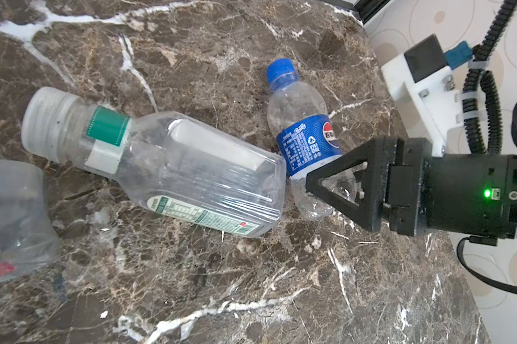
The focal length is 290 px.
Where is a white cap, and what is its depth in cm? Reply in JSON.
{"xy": [47, 111], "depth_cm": 16.4}
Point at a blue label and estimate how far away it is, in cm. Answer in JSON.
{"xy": [306, 141], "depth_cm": 27.6}
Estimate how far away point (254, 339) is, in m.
0.242
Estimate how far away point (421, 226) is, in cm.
21.0
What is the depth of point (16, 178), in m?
0.136
